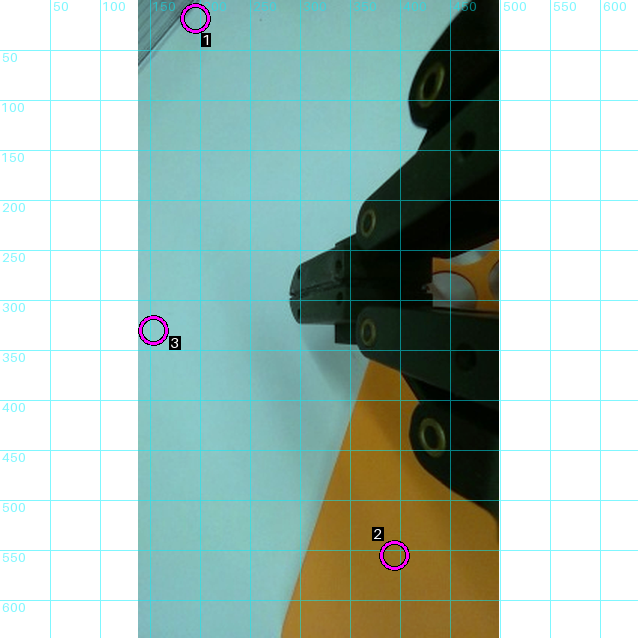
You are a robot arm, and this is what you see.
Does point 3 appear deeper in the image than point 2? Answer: yes
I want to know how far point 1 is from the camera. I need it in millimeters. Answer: About 193 millimeters.
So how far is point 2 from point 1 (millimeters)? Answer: Around 281 millimeters.
